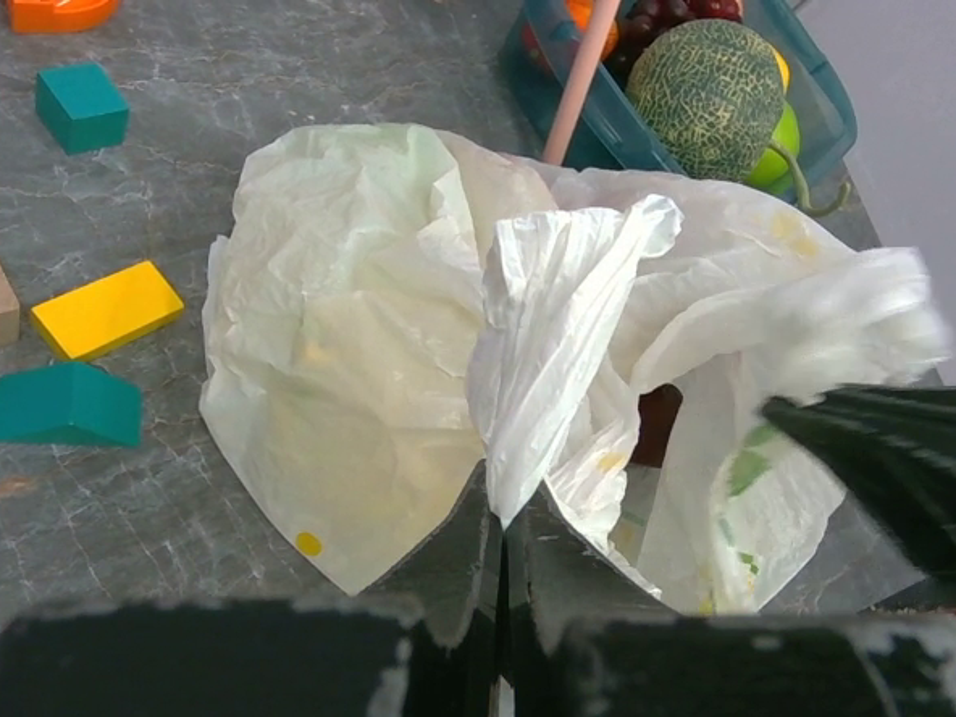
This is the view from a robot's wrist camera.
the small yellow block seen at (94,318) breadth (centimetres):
2.8
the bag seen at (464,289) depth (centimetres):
26.9
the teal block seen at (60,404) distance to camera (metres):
0.252
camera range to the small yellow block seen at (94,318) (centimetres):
27.6
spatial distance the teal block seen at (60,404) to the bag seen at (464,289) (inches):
6.0
